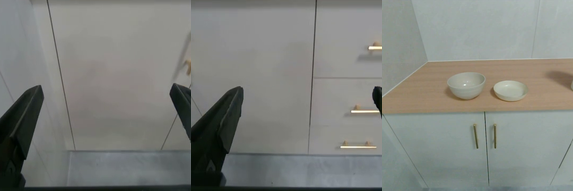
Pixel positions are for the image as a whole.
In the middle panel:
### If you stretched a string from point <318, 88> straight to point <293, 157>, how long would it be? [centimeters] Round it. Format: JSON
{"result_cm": 49}

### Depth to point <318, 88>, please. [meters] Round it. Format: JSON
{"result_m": 0.52}

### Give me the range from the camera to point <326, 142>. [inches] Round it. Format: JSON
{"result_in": 28}

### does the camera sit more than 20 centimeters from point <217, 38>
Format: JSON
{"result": true}

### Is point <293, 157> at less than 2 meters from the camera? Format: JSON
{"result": true}

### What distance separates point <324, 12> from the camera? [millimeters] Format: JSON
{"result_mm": 372}

